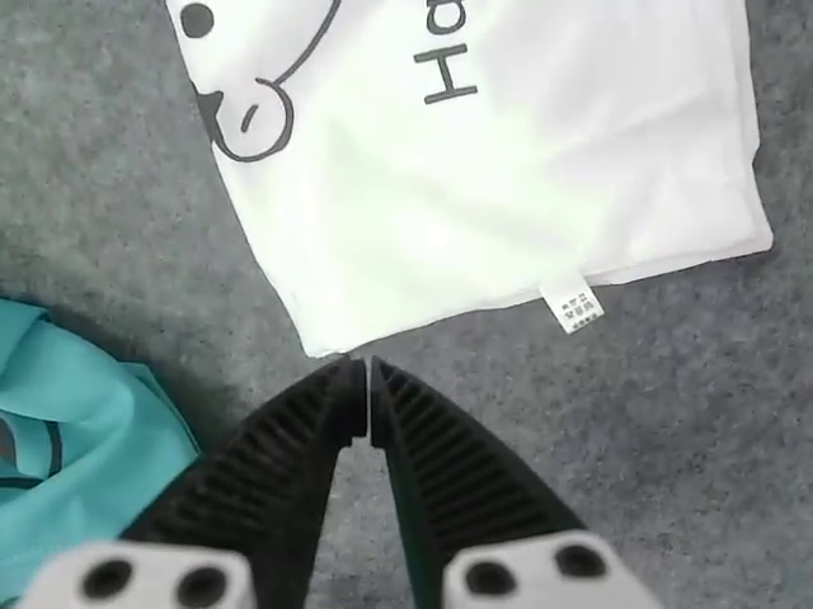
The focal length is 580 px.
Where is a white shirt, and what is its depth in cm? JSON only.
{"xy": [483, 166], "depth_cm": 19.2}
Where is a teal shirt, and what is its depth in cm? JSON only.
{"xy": [76, 420], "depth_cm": 20.2}
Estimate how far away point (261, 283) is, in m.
0.222
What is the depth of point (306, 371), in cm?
23.2
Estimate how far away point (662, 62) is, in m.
0.177
